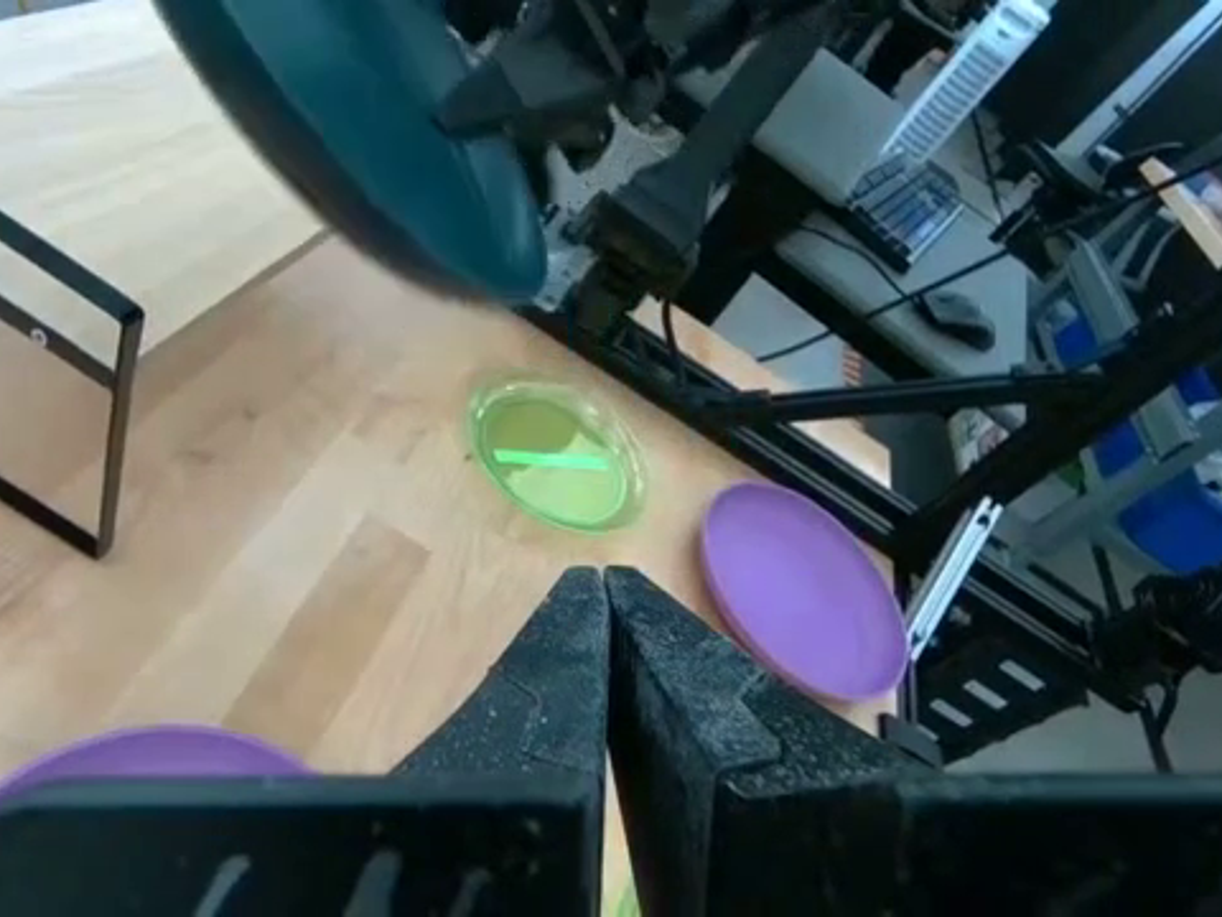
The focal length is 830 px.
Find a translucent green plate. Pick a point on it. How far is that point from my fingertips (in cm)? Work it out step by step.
Where the fingertips would meet: pixel (610, 611), depth ≈ 11.0 cm
Translucent green plate: pixel (553, 444), depth ≈ 64.3 cm
Forward = object depth - fingertip depth = 64.3 - 11.0 = 53.3 cm
Right of the fingertips ≈ 0.5 cm
Down from the fingertips ≈ -3.6 cm
Total distance = √(forward² + right² + down²) = √(53.3² + 0.5² + (-3.6)²) = 53.4 cm
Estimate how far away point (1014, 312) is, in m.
1.15
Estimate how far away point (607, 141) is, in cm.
41.0
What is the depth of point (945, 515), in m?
0.73
